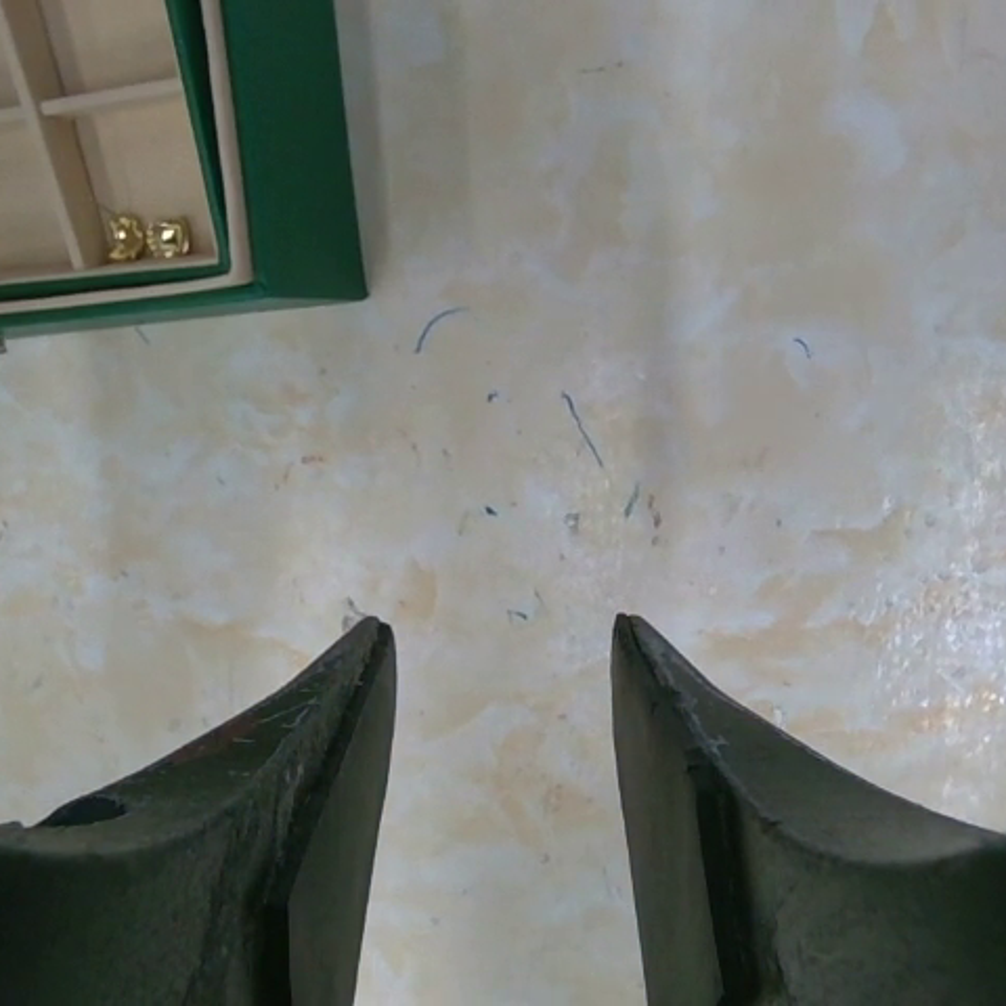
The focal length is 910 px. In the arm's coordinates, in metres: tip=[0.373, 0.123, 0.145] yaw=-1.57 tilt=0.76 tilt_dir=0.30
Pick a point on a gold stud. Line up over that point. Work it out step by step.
Gold stud: at (170, 239)
Going straight down, the gripper lands at: (624, 517)
Offset right in the image ~ -0.117 m
Offset up in the image ~ 0.077 m
Image right, in the arm's axes = (cos(yaw), sin(yaw)) = (cos(-1.57), sin(-1.57)) = (0.001, -1.000)
Image up, in the arm's axes = (-sin(yaw), cos(yaw)) = (1.000, 0.001)
Move = offset right * image right + offset up * image up = -0.117 * (0.001, -1.000) + 0.077 * (1.000, 0.001) = (0.077, 0.117) m
Target = tip + move = (0.373, 0.123) + (0.077, 0.117) = (0.450, 0.240) m
Length of the move = sqrt(0.077**2 + 0.117**2) = 0.140 m
Lined up to begin with (within 0.02 m)? 0.140 >= 0.02, so no
